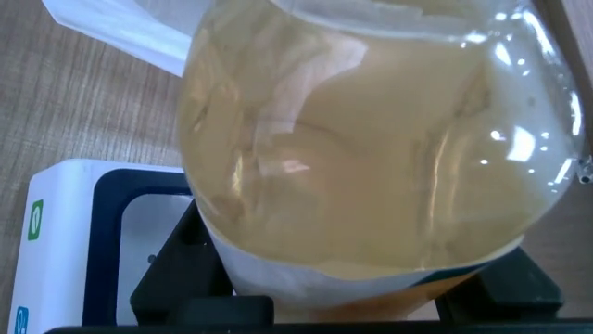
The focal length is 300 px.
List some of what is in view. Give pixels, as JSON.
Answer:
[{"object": "clear jar", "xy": [372, 139]}]

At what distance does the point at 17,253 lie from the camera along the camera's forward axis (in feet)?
0.535

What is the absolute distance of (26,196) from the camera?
0.172 meters

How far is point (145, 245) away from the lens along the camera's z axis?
15.8 centimetres

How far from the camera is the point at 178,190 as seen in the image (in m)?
0.173

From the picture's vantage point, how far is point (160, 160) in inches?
9.12

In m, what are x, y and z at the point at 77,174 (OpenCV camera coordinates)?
(-0.103, 0.004, 0.141)

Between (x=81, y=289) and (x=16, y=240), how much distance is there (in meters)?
0.068

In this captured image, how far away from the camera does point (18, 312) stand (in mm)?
140

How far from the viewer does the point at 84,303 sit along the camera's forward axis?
0.432 ft

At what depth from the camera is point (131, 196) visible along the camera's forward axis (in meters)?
0.156

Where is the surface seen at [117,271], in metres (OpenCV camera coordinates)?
(-0.085, 0.050, 0.144)
